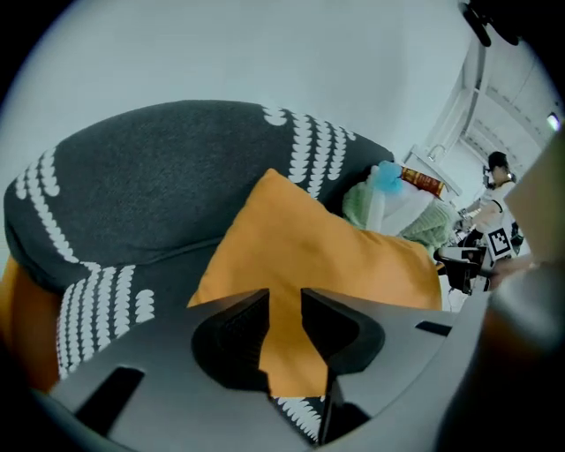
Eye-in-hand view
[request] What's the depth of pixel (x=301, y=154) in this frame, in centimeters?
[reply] About 28.4 cm from the camera.
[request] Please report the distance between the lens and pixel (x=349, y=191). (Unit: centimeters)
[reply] It's about 45.0 cm away.
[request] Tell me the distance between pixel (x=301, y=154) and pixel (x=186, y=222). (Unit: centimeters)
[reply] approx 29.0 cm
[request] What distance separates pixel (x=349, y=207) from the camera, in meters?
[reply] Maybe 0.421 m.
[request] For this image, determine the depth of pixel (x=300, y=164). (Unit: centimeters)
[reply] It's about 29.7 cm away.
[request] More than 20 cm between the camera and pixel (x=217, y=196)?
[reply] Yes
